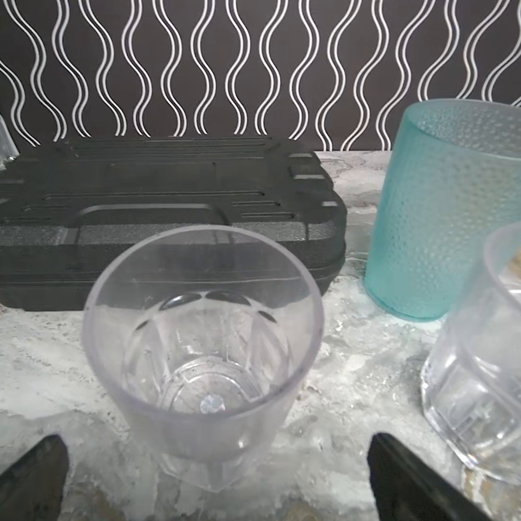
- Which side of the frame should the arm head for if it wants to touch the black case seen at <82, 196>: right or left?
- Left
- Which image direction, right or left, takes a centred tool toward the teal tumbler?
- Right
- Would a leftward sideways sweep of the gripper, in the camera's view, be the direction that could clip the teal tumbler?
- No
